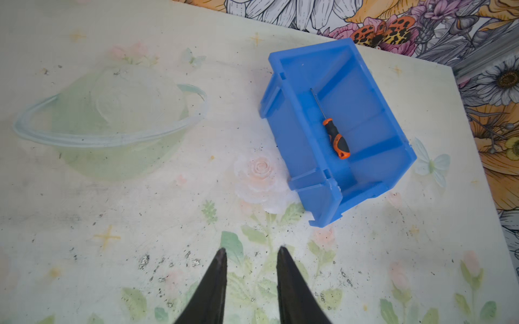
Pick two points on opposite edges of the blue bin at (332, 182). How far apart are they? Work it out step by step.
Actual span ≈ 24.9 cm
Edge pixels: (286, 50), (367, 198)
Span in the image = sqrt((367 - 286)^2 + (198 - 50)^2) = 169 px
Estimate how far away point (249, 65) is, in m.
0.377
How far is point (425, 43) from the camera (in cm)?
48.8
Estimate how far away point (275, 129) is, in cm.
33.0
